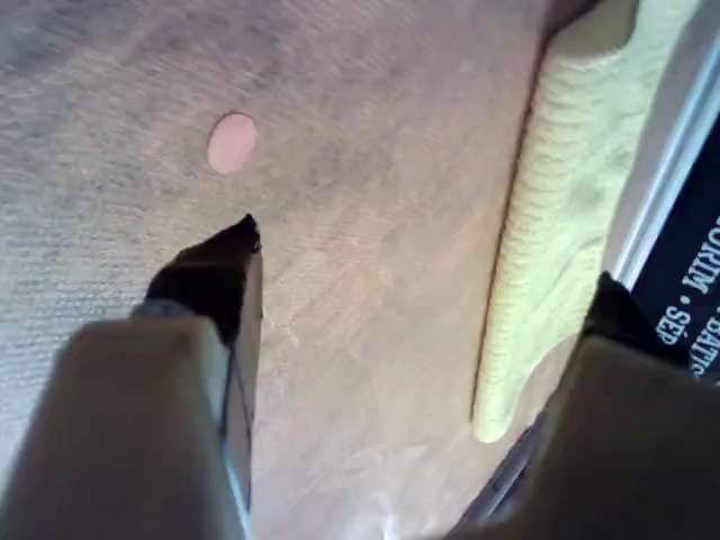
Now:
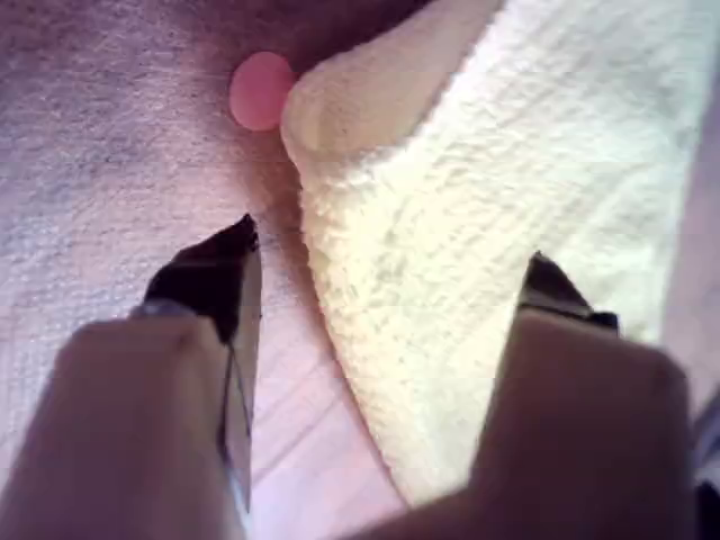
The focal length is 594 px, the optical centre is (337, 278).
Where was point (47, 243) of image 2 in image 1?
[48, 242]
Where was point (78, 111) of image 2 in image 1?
[101, 140]
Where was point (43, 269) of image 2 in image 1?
[38, 264]
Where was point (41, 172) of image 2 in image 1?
[60, 184]
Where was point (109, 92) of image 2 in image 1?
[127, 129]
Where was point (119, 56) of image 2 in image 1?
[142, 104]
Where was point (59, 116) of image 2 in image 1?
[87, 142]
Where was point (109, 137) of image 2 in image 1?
[117, 163]
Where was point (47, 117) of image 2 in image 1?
[79, 141]
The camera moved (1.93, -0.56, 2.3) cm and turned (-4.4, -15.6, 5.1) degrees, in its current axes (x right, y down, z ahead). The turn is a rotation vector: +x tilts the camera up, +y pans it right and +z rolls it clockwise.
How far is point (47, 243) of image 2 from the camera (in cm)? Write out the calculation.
Same point in image 1: (48, 242)
Lens distortion: small
Without the rotation = (48, 242) rotated by (4.4, 15.6, -5.1) degrees = (224, 218)
Parallax in x = 224 - 47 = 177 px
Pixels from centre = 224 - 337 = -113 px
Depth = (focal length × move right - pixels from centre × move ahead) / parallax = (594 × 1.93 - (-113) × 2.3) / 177 = (1146.42 - (-259.9)) / 177 = 1406.32 / 177 = 7.9 cm
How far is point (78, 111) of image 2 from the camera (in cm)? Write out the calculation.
Same point in image 1: (101, 140)
Lens distortion: small
Without the rotation = (101, 140) rotated by (4.4, 15.6, -5.1) degrees = (259, 116)
Parallax in x = 259 - 78 = 181 px
Pixels from centre = 259 - 337 = -78 px
Depth = (focal length × move right - pixels from centre × move ahead) / parallax = (594 × 1.93 - (-78) × 2.3) / 181 = (1146.42 - (-179.4)) / 181 = 1325.82 / 181 = 7.3 cm
